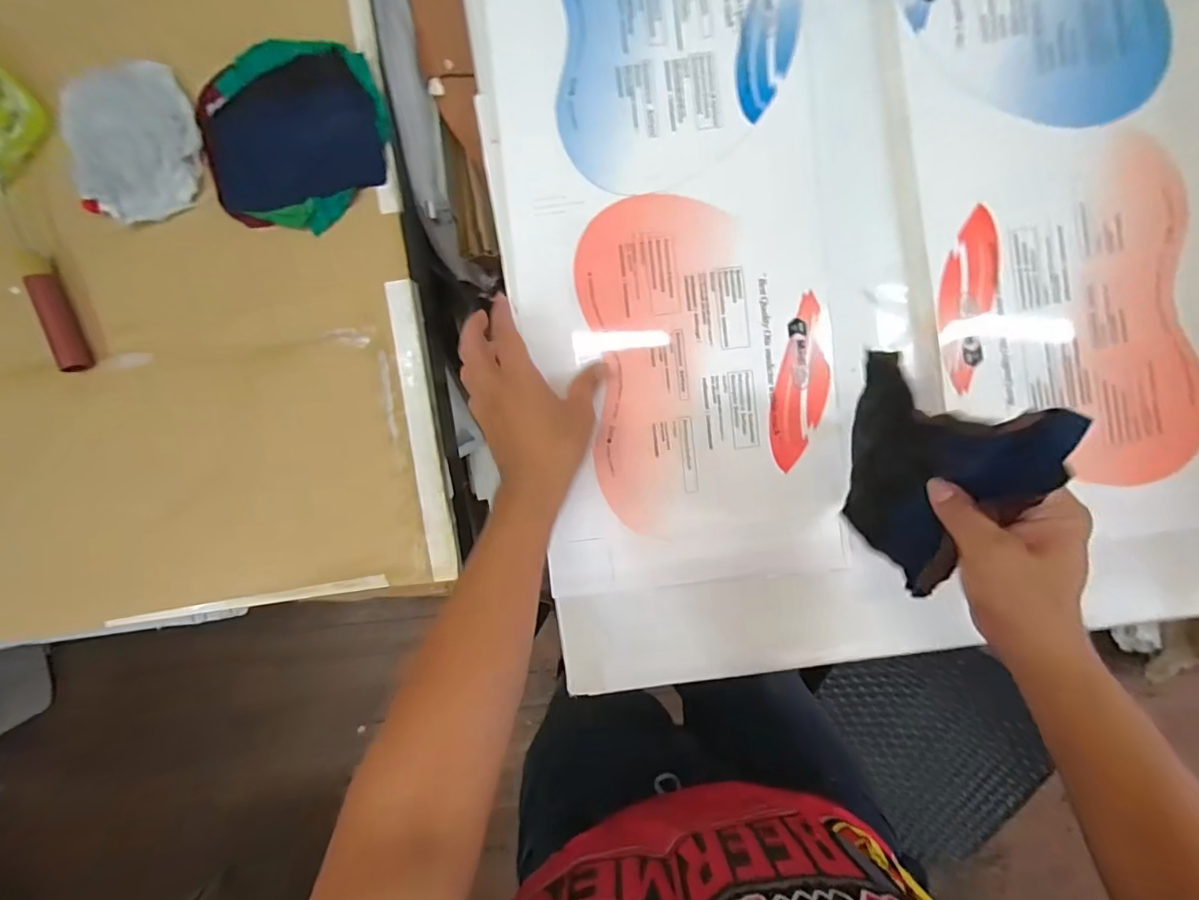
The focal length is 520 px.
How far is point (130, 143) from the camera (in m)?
0.504
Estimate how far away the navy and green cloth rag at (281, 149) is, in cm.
51.5
